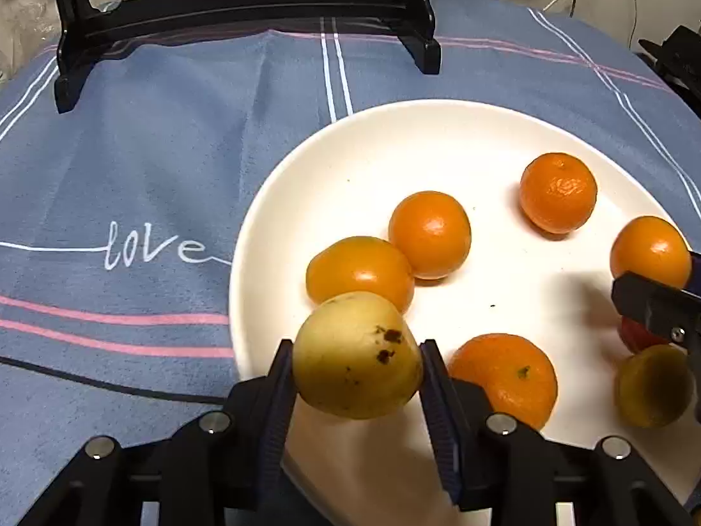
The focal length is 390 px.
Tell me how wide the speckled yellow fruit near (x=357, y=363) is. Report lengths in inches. 1.4
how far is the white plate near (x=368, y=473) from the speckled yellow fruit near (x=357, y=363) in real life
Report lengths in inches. 2.2
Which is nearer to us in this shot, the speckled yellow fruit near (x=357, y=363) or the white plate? speckled yellow fruit
